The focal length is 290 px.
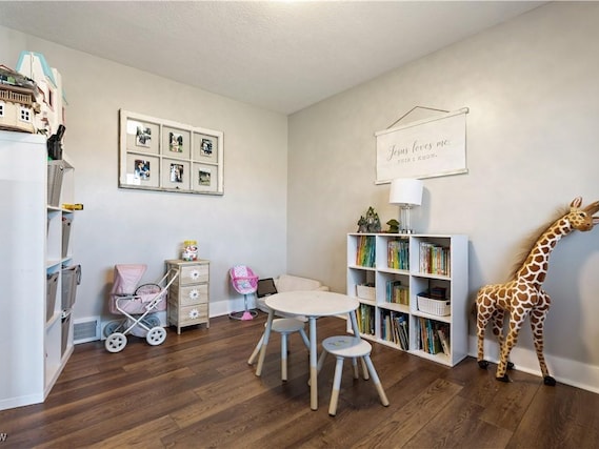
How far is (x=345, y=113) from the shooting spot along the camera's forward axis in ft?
11.8

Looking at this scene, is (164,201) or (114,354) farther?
(164,201)

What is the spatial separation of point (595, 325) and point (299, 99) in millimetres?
3542

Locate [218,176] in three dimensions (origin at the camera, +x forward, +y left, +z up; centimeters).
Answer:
(362, 102, 61)

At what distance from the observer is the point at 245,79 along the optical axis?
10.8 ft

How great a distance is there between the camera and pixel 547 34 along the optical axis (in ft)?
7.39

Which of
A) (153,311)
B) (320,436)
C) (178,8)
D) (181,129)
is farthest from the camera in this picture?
(181,129)

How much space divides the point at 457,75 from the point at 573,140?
1.05m

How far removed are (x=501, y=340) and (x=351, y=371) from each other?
1205mm

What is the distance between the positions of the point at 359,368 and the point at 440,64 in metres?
2.77

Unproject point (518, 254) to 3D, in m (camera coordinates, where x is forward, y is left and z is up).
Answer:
(2.31, -1.66, -0.23)

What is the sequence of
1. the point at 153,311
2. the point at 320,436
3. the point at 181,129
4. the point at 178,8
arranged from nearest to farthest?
1. the point at 320,436
2. the point at 178,8
3. the point at 153,311
4. the point at 181,129

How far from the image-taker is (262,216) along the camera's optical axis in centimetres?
410

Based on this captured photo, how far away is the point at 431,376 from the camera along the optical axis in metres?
2.17

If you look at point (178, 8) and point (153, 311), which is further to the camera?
point (153, 311)

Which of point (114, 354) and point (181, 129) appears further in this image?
point (181, 129)

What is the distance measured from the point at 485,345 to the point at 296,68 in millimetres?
3132

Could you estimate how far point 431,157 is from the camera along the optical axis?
284 cm

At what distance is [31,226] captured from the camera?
1691 mm

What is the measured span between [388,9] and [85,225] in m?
3.23

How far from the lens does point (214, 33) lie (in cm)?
248

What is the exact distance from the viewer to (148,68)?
3019mm

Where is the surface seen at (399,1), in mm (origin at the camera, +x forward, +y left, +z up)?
(2190, -731, 1642)
